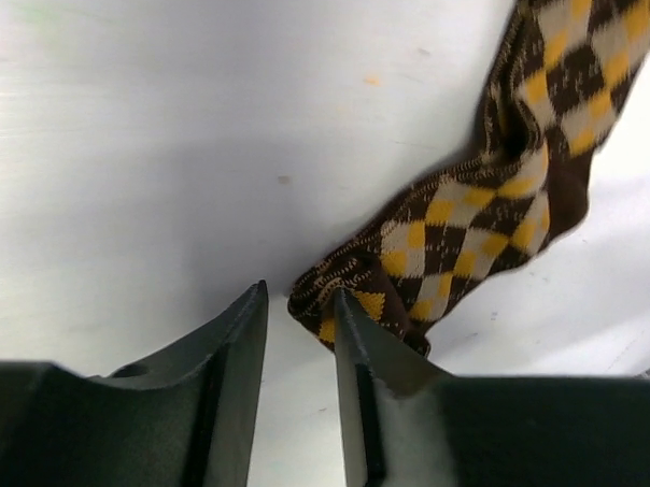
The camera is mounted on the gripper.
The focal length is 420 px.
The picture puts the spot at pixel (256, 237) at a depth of fourteen centimetres.
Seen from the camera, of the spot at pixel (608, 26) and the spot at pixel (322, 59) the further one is the spot at pixel (608, 26).
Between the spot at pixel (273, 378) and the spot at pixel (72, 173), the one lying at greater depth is the spot at pixel (273, 378).
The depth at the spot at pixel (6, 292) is eleven centimetres.
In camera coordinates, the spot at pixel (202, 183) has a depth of thirteen centimetres.
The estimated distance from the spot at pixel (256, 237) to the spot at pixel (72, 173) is six centimetres.
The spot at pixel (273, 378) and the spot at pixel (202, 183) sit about ten centimetres from each other.
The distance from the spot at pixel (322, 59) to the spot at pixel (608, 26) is twelve centimetres.
